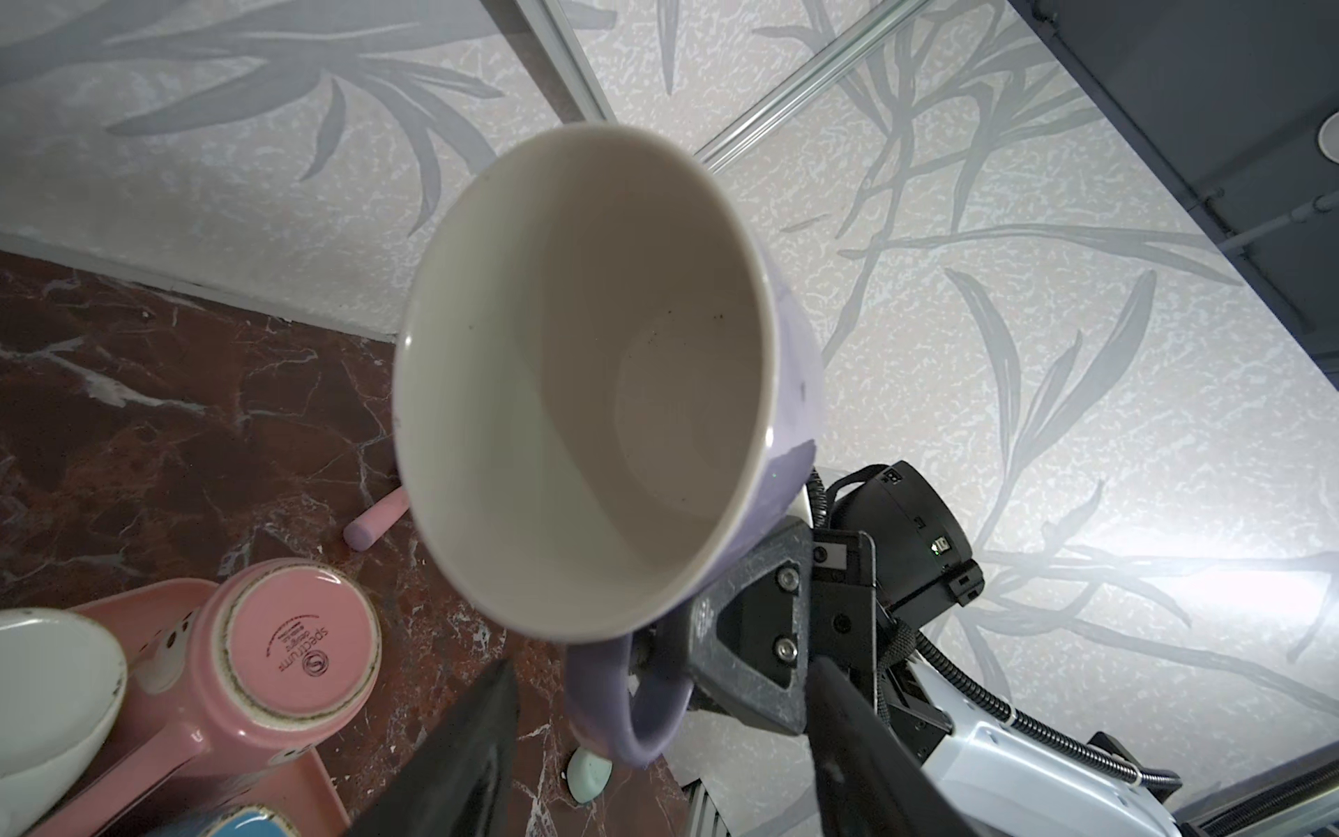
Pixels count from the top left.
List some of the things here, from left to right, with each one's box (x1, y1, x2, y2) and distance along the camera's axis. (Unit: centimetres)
- pink mug: [30, 559, 381, 837]; 22.0 cm
- pink tray: [72, 578, 350, 837]; 29.0 cm
- pink handle: [343, 486, 409, 552]; 41.5 cm
- light green plastic object: [566, 747, 612, 805]; 48.4 cm

